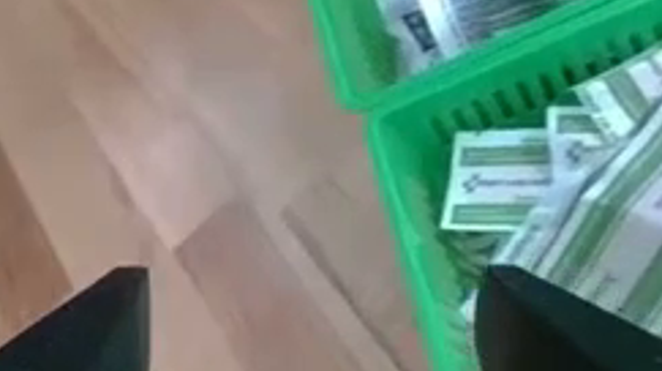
Does the green-and-white strip at (x=502, y=162) measure more than 1 cm in width? Write 1 for yes and 0 for no.
=> 1
State which way the green-and-white strip at (x=502, y=162) must move sideways for it to be horizontally centred in the photo.
=> left
